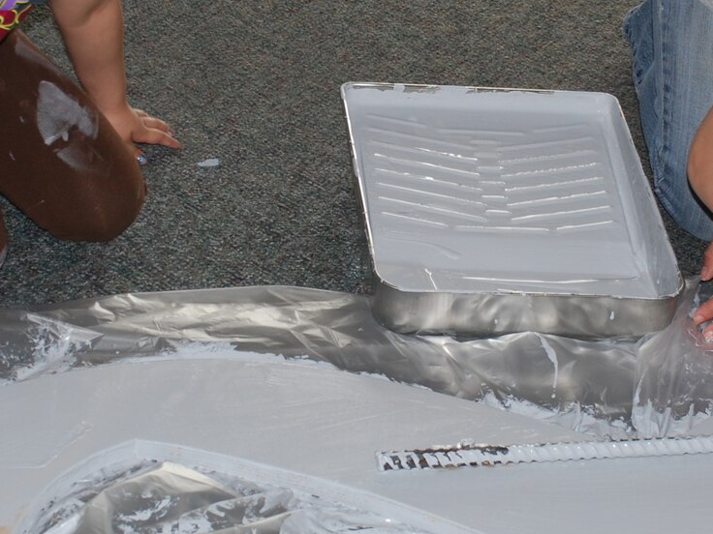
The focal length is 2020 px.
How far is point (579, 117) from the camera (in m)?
2.212
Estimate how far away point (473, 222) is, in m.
2.048
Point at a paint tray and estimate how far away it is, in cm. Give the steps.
Location: (508, 210)
Endpoints: (353, 144), (678, 287)
Size in the image = √((678 - 353)² + (287 - 144)²) = 355 px
True size ≈ 36.3 cm
Depth = focal length · true size / size in the image = 2020 · 36.3 / 355 = 206.6 cm
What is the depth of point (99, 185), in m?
2.008
